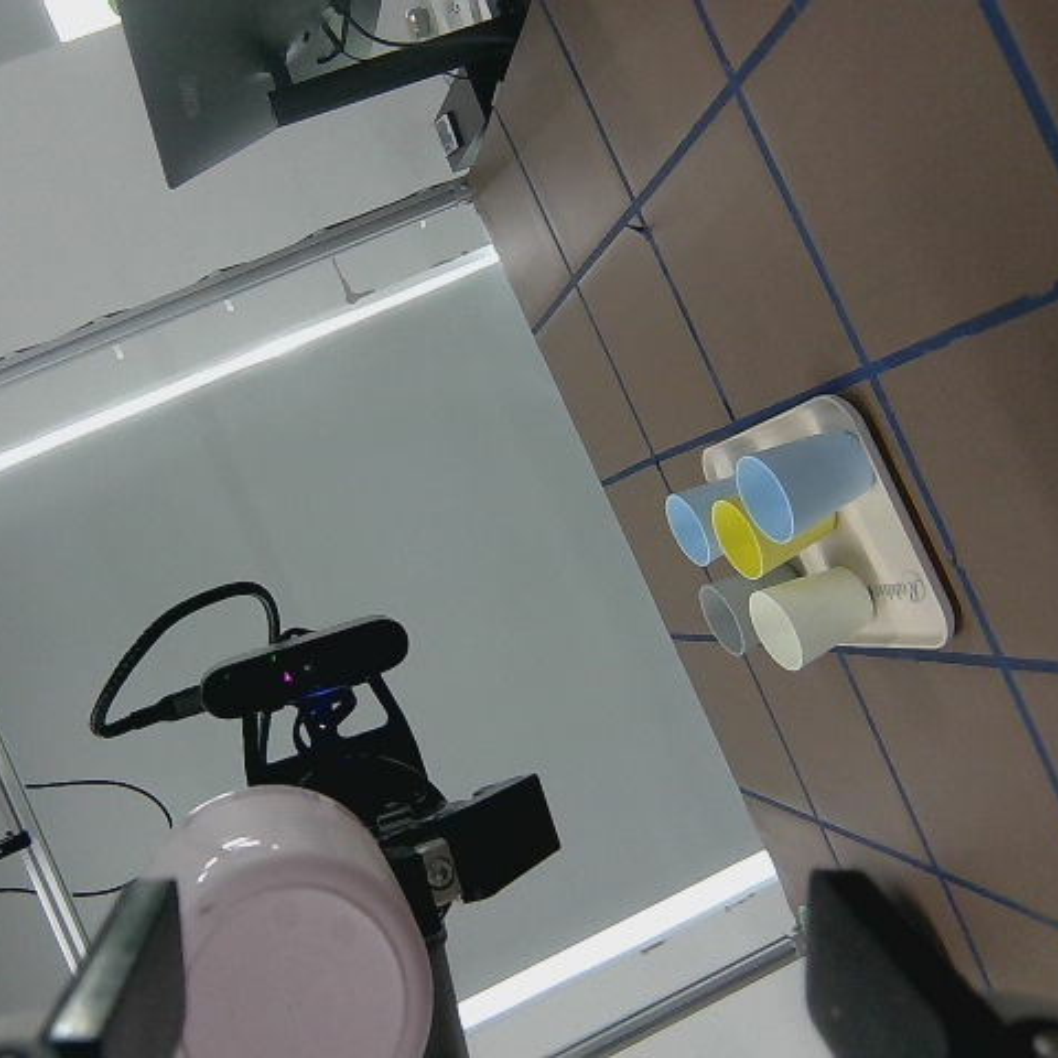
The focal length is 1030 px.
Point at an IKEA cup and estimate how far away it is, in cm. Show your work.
Pixel: (796, 483)
Edges: (745, 505), (870, 463)
Span in the image = sqrt((870 - 745)^2 + (505 - 463)^2) = 132 px
Physical span: about 10.2 cm
Depth = focal length * physical span / span in the image = 1030 * 10.2 / 132 = 79.6 cm
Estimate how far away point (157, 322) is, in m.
1.431
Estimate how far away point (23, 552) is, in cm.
240.7
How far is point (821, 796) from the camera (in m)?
1.187
